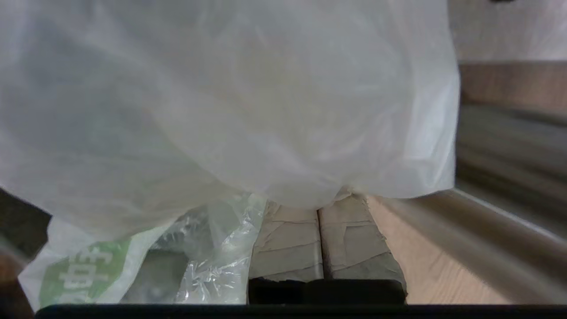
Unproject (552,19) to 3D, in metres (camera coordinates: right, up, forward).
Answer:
(0.450, 0.236, 0.474)

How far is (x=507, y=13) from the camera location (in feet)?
1.50

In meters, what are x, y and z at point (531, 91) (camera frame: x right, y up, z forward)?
(0.439, 0.122, 0.501)

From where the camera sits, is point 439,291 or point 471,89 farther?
point 439,291

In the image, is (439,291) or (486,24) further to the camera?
(439,291)

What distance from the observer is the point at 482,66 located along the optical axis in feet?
1.55

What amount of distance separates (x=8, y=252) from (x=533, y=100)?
911mm

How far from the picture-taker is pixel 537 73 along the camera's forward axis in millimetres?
494

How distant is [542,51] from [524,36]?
0.05m

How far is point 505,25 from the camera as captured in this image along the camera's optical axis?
0.46m

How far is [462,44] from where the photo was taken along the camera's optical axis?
0.46m

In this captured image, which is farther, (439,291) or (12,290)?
(439,291)

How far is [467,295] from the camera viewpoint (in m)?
0.57

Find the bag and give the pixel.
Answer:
(266, 111)

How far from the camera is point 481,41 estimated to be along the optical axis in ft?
1.51

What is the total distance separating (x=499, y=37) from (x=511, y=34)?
0.077 feet

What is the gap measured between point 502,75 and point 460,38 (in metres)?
0.11

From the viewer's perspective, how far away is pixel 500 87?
0.49 meters
